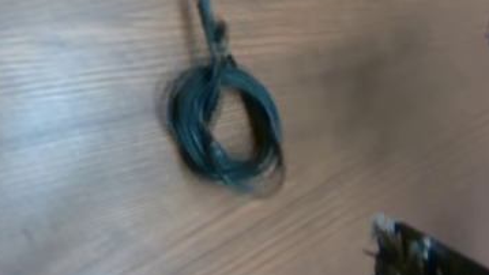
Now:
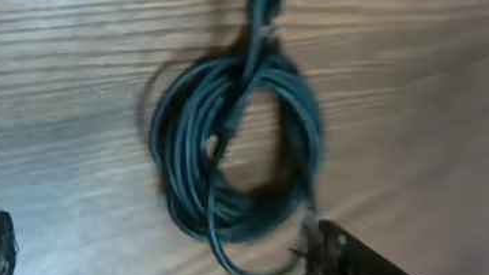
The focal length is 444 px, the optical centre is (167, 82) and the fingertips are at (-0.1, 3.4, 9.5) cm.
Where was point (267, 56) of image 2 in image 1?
[225, 66]
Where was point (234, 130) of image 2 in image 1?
[217, 114]
